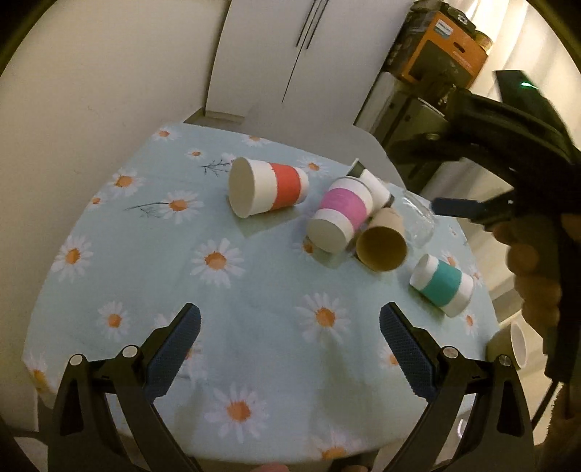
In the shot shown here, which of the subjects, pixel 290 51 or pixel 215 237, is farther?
pixel 290 51

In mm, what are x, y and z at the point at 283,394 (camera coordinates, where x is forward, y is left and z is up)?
(170, 7, -137)

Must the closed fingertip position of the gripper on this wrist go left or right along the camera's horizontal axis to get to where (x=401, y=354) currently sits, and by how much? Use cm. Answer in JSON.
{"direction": "right", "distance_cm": 5.0}

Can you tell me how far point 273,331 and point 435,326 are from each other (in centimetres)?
24.5

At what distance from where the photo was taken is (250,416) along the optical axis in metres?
0.149

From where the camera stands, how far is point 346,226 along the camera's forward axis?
25.9 cm

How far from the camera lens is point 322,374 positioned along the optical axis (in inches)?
7.58

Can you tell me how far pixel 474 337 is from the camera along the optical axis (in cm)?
27.8

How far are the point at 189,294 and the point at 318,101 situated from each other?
4.698ft

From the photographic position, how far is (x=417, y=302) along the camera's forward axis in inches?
11.34

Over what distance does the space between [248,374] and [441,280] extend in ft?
0.880

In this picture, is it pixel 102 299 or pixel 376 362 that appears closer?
pixel 102 299

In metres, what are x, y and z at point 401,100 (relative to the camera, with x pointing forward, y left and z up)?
(0.896, -0.575, 0.748)

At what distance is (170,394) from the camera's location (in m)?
0.138

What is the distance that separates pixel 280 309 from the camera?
8.82 inches

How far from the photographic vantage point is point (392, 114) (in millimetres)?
980

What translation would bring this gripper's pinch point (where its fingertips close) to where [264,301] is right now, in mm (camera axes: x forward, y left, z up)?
(93, 28, -25)

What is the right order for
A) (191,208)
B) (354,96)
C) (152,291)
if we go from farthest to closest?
1. (354,96)
2. (191,208)
3. (152,291)

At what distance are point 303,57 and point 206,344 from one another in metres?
1.458

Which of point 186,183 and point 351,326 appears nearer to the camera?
point 351,326

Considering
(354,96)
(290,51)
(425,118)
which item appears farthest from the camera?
(354,96)

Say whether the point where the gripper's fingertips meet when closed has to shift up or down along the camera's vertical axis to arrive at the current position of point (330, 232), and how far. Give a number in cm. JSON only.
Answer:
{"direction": "up", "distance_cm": 4.7}

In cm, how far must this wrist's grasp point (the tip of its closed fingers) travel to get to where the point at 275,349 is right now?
9.4

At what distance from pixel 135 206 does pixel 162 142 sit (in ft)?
0.561

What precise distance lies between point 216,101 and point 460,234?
59.57 inches

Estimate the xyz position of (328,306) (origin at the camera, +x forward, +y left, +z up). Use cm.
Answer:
(24.3, -4.1, -7.1)

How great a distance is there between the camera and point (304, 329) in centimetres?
21.7
